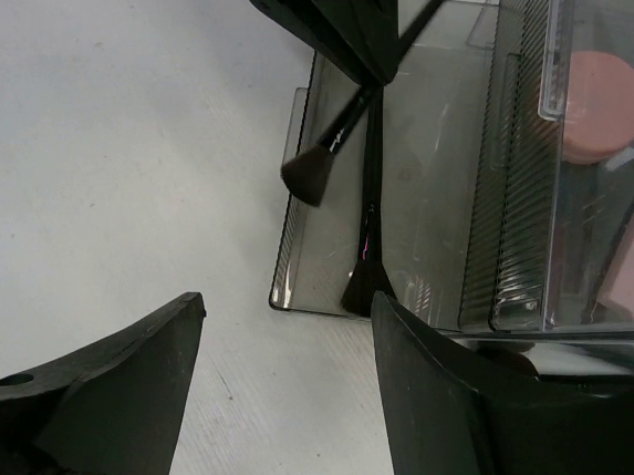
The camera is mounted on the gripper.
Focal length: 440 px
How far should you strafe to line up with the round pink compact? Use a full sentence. The side offset from the fingertips to the round pink compact works out to 15.1 centimetres right.
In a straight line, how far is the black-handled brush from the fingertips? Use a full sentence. The straight-line distance between the gripper tips and the black-handled brush is 11.2 centimetres.
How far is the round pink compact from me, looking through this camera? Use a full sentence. The distance from the camera to the round pink compact comes out to 20.8 centimetres.
